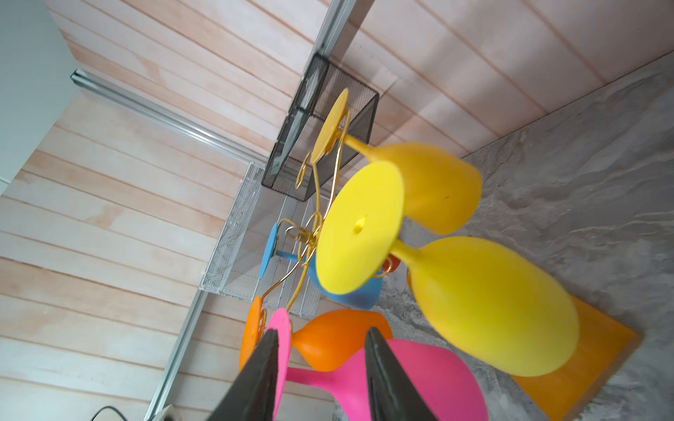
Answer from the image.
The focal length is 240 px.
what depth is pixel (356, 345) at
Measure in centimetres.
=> 26.7
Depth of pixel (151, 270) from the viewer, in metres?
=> 0.631
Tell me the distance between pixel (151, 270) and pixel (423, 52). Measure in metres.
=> 0.778
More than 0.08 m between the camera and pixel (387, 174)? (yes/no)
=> Yes
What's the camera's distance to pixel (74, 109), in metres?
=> 0.646
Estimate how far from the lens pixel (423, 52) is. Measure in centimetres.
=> 38.8
